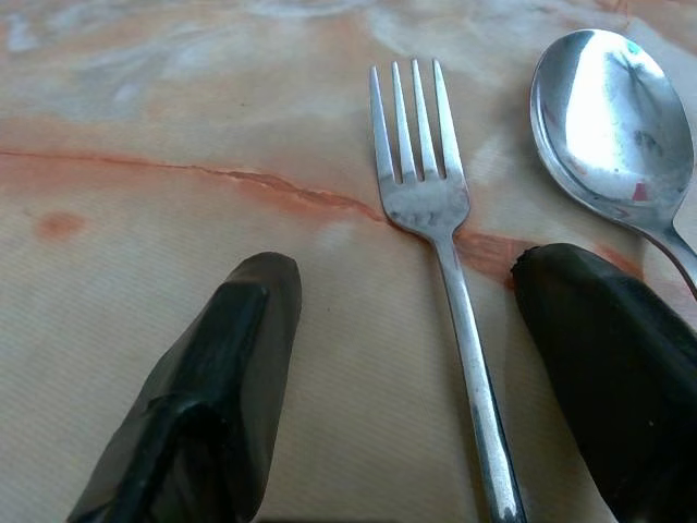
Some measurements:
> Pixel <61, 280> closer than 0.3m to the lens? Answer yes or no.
Yes.
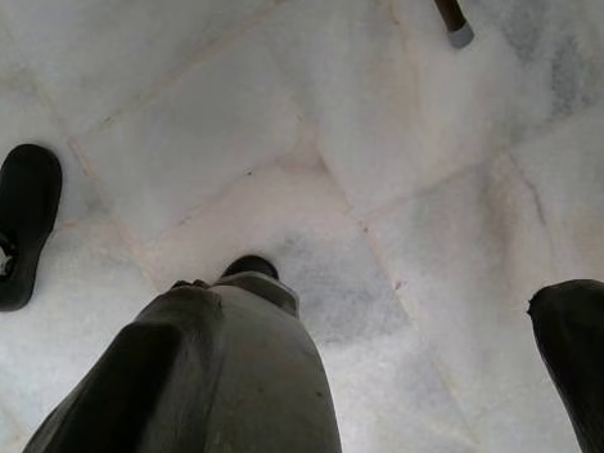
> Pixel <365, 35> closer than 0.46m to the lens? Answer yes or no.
No.
